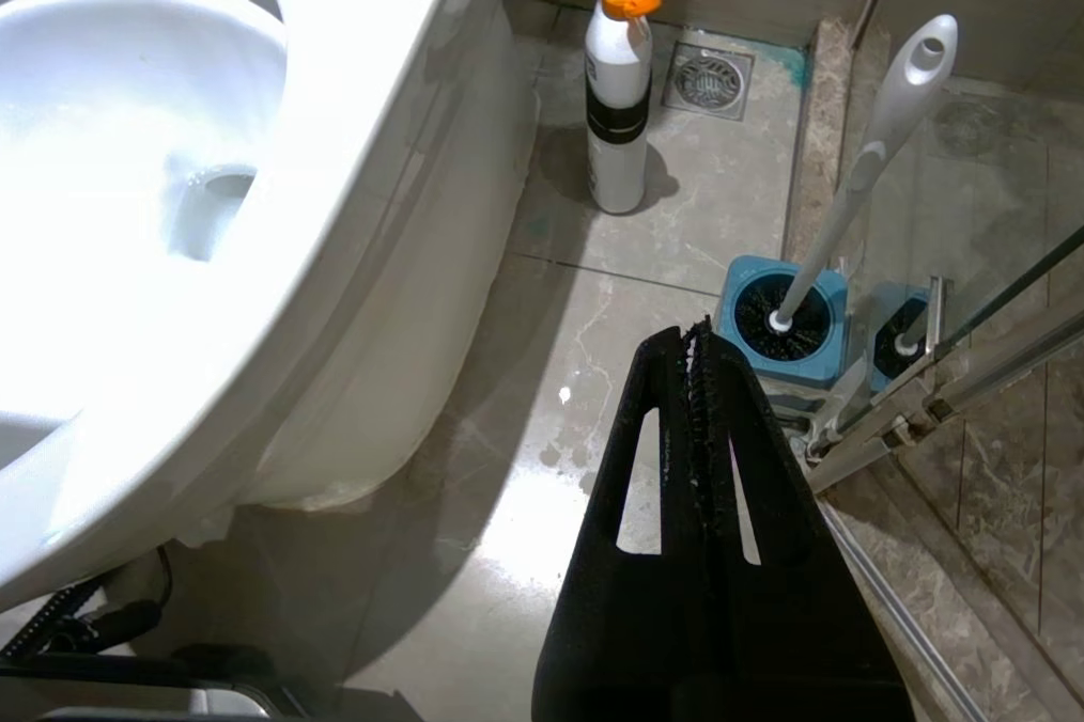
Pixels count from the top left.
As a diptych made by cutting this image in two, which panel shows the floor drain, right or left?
right
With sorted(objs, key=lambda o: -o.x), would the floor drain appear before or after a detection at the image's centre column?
before
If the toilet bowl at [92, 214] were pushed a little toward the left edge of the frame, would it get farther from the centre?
yes
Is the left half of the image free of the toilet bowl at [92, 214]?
no
